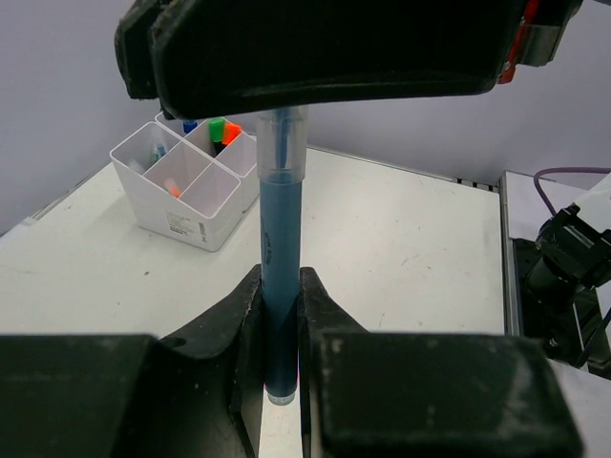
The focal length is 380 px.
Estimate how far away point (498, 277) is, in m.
0.551
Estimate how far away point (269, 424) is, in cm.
39.4
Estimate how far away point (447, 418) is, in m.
0.030
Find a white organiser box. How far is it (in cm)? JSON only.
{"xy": [200, 218], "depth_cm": 50.6}
